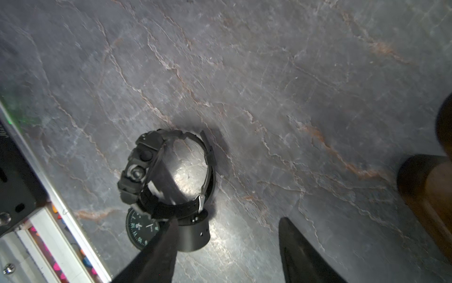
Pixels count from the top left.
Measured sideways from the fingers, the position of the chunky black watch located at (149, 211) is 6 centimeters to the left.
